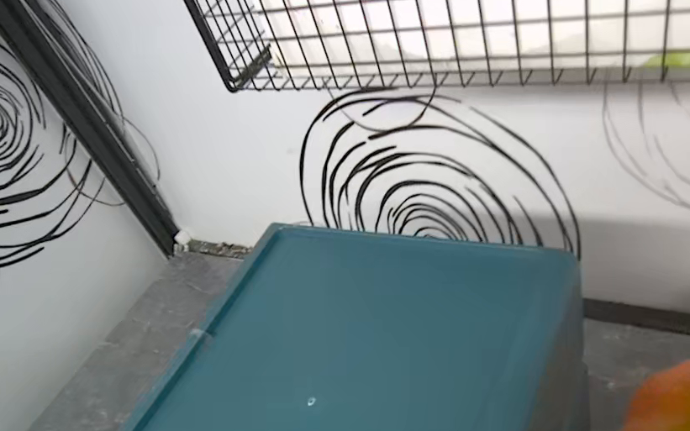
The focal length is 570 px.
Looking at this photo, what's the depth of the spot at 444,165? around 54.2 cm
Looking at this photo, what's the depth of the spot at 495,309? around 24.1 cm
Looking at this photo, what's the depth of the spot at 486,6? around 22.7 cm
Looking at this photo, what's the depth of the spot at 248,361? around 27.5 cm
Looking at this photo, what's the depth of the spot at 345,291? around 28.5 cm
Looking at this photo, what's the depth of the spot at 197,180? around 77.2 cm
